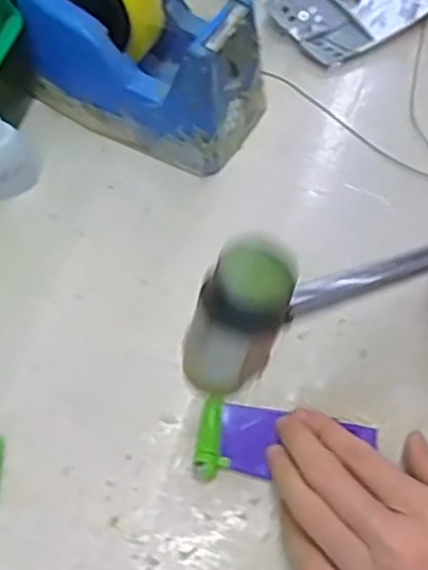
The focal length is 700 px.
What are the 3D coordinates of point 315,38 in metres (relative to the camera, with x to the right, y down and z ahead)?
(0.070, -0.171, 0.485)

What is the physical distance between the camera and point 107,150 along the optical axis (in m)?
0.451

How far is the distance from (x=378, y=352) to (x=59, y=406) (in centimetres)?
17.6

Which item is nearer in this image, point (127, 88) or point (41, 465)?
point (41, 465)

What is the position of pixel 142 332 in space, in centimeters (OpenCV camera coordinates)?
(-4.1, 2.7, 39.3)

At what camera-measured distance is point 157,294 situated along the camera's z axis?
15.93 inches

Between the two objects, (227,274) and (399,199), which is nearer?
(227,274)

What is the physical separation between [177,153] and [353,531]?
0.242 metres

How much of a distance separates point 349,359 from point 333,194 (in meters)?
0.110

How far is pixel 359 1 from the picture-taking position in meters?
0.493

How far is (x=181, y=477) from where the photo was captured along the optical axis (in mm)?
359

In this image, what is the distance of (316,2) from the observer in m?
0.491

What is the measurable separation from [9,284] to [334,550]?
9.09 inches

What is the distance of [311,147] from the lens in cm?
45.3

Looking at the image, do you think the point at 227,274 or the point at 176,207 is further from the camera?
the point at 176,207

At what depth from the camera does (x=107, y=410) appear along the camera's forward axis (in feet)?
1.226

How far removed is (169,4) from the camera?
0.423 metres

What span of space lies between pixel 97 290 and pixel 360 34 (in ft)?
0.836

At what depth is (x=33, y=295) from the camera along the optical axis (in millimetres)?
405

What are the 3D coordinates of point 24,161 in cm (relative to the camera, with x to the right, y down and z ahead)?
(-11.6, -7.5, 41.9)

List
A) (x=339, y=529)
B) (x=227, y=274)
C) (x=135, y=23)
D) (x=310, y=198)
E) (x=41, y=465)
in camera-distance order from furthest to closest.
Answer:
1. (x=310, y=198)
2. (x=135, y=23)
3. (x=41, y=465)
4. (x=339, y=529)
5. (x=227, y=274)

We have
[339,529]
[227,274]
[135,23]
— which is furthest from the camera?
[135,23]

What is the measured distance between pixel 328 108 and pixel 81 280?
0.653 ft
